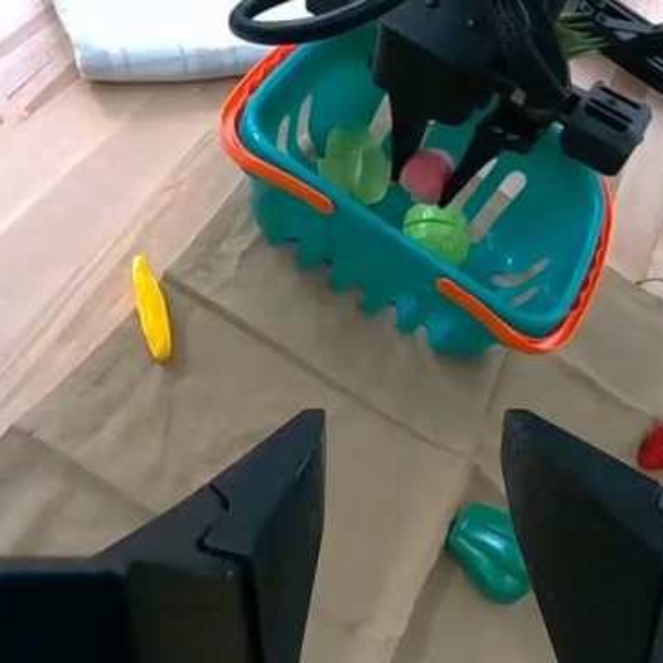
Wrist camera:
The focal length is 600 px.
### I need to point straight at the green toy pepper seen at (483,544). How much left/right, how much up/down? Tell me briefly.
Approximately 53 mm to the right and 168 mm down.

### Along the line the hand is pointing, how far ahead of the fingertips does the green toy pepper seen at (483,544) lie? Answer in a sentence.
I'd say 178 mm.

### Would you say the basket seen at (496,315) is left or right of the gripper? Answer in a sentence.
That's right.

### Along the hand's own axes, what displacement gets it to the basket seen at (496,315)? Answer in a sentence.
The hand-frame displacement from the fingertips to the basket seen at (496,315) is 56 mm to the right, 42 mm down and 204 mm forward.

